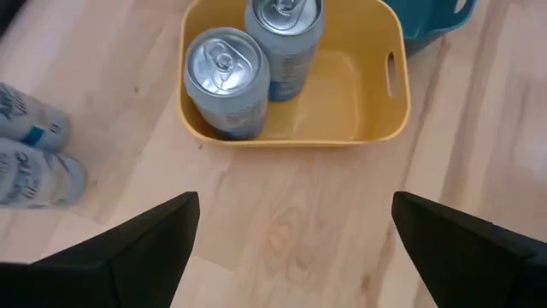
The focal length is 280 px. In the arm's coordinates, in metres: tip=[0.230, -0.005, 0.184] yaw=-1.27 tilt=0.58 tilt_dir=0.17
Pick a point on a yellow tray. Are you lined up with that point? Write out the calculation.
Yellow tray: pixel (350, 108)
Going straight down, the gripper lands at: (271, 214)
Gap right in the picture ≈ 0.094 m
Gap up in the picture ≈ 0.123 m
Picture right, in the arm's axes = (cos(yaw), sin(yaw)) = (cos(-1.27), sin(-1.27)) = (0.296, -0.955)
Picture up, in the arm's axes = (-sin(yaw), cos(yaw)) = (0.955, 0.296)
Move = gap right · picture right + gap up · picture up = 0.094 · (0.296, -0.955) + 0.123 · (0.955, 0.296) = (0.145, -0.053) m
Goal = tip + move = (0.230, -0.005) + (0.145, -0.053) = (0.375, -0.058) m
Length of the move = √(0.145² + (-0.053)²) = 0.154 m
Lined up (within 0.02 m)? 0.154 ≥ 0.02, so no
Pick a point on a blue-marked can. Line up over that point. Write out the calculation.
Blue-marked can: pixel (43, 176)
Going straight down, the gripper lands at: (271, 214)
Gap right in the picture ≈ -0.199 m
Gap up in the picture ≈ 0.031 m
Picture right, in the arm's axes = (cos(yaw), sin(yaw)) = (cos(-1.27), sin(-1.27)) = (0.296, -0.955)
Picture up, in the arm's axes = (-sin(yaw), cos(yaw)) = (0.955, 0.296)
Move = gap right · picture right + gap up · picture up = -0.199 · (0.296, -0.955) + 0.031 · (0.955, 0.296) = (-0.029, 0.199) m
Goal = tip + move = (0.230, -0.005) + (-0.029, 0.199) = (0.201, 0.194) m
Length of the move = √((-0.029)² + 0.199²) = 0.201 m
Lined up to begin with (within 0.02 m)? 0.201 ≥ 0.02, so no
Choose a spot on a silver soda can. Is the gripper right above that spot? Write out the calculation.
Silver soda can: pixel (226, 68)
Going straight down, the gripper lands at: (271, 214)
Gap right in the picture ≈ -0.039 m
Gap up in the picture ≈ 0.098 m
Picture right, in the arm's axes = (cos(yaw), sin(yaw)) = (cos(-1.27), sin(-1.27)) = (0.296, -0.955)
Picture up, in the arm's axes = (-sin(yaw), cos(yaw)) = (0.955, 0.296)
Move = gap right · picture right + gap up · picture up = -0.039 · (0.296, -0.955) + 0.098 · (0.955, 0.296) = (0.082, 0.066) m
Goal = tip + move = (0.230, -0.005) + (0.082, 0.066) = (0.312, 0.061) m
Length of the move = √(0.082² + 0.066²) = 0.105 m
Lined up (within 0.02 m)? 0.105 ≥ 0.02, so no
